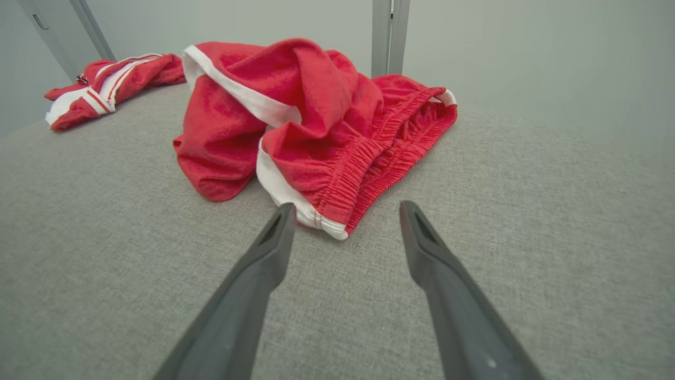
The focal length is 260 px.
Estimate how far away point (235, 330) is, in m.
0.061
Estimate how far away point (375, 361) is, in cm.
11.2
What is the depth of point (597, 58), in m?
0.436
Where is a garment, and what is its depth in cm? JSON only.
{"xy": [327, 127], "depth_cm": 14.8}
